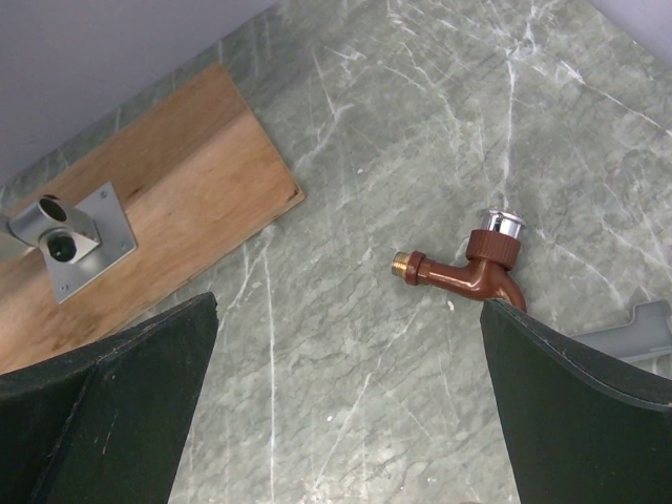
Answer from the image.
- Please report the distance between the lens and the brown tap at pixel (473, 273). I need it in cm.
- 33.4 cm
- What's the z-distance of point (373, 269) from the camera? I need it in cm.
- 38.8 cm
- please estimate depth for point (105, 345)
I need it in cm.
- 10.2 cm
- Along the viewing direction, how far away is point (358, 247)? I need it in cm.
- 40.0 cm
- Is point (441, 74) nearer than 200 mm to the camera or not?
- nope
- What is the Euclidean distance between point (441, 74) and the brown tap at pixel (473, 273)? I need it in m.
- 0.214 m
